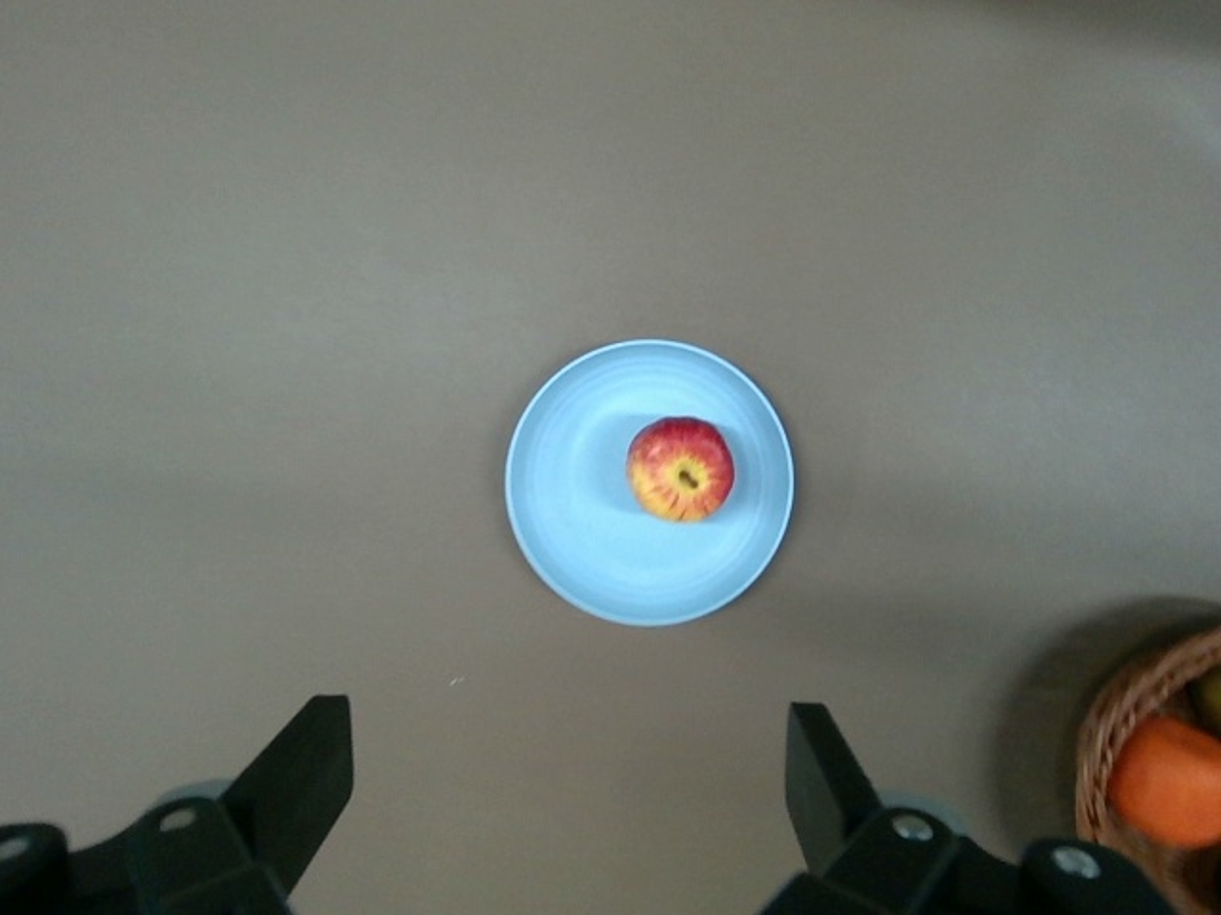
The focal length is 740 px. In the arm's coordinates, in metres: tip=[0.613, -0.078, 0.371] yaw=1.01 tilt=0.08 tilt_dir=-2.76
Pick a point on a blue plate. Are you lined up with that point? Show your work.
Blue plate: pixel (634, 567)
Spot straight below the gripper: (635, 529)
Gap right in the picture: about -0.001 m
Gap up in the picture: about -0.028 m
Picture right, in the arm's axes = (cos(yaw), sin(yaw)) = (cos(1.01), sin(1.01)) = (0.532, 0.847)
Picture up, in the arm's axes = (-sin(yaw), cos(yaw)) = (-0.847, 0.532)
Move = gap right * picture right + gap up * picture up = -0.001 * (0.532, 0.847) + (-0.028) * (-0.847, 0.532) = (0.023, -0.016) m
Goal = tip + move = (0.613, -0.078) + (0.023, -0.016) = (0.636, -0.094) m
Length of the move = sqrt(0.023^2 + (-0.016)^2) = 0.028 m
Lined up (within 0.02 m)? 0.028 >= 0.02, so no
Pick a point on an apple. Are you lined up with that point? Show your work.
Apple: pixel (680, 462)
Spot straight below the gripper: (635, 529)
Gap right in the picture: about 0.032 m
Gap up in the picture: about 0.050 m
Picture right, in the arm's axes = (cos(yaw), sin(yaw)) = (cos(1.01), sin(1.01)) = (0.532, 0.847)
Picture up, in the arm's axes = (-sin(yaw), cos(yaw)) = (-0.847, 0.532)
Move = gap right * picture right + gap up * picture up = 0.032 * (0.532, 0.847) + 0.050 * (-0.847, 0.532) = (-0.025, 0.054) m
Goal = tip + move = (0.613, -0.078) + (-0.025, 0.054) = (0.588, -0.024) m
Length of the move = sqrt((-0.025)^2 + 0.054^2) = 0.060 m
Lined up (within 0.02 m)? 0.060 >= 0.02, so no
